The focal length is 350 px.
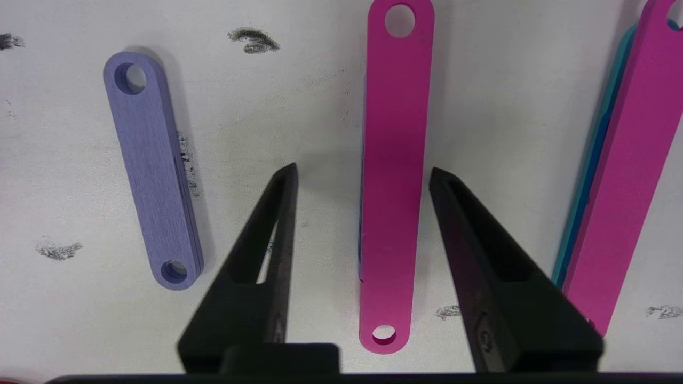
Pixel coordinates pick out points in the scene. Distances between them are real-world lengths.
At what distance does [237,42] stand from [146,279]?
102mm

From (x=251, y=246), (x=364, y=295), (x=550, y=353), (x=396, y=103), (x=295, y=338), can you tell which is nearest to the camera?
(x=550, y=353)

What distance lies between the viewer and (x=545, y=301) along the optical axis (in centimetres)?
7.1

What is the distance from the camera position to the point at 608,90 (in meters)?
0.119

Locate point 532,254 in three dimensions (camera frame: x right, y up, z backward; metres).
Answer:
(0.079, -0.026, -0.139)

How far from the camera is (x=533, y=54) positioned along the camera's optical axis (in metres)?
0.119

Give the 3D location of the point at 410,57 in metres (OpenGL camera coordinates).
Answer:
(0.022, 0.041, -0.106)

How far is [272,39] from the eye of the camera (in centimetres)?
11.8

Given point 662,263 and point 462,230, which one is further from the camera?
point 662,263

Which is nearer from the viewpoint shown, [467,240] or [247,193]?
[467,240]

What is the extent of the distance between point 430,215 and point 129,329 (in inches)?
5.45

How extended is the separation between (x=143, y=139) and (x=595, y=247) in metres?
0.167

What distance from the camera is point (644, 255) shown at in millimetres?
139

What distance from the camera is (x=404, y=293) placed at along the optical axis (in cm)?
13.0

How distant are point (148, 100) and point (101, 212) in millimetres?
53

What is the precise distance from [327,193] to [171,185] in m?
0.057

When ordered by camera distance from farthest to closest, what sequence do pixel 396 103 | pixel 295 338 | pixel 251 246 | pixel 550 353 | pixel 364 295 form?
pixel 295 338
pixel 364 295
pixel 396 103
pixel 251 246
pixel 550 353

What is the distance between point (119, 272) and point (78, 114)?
6.4 centimetres

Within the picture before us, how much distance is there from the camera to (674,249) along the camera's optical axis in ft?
0.455

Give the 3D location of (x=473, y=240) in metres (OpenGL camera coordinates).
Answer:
(0.035, -0.013, -0.087)

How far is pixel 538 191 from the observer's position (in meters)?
0.132

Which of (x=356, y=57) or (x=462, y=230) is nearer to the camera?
(x=462, y=230)

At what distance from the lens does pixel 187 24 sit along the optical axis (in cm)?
11.7
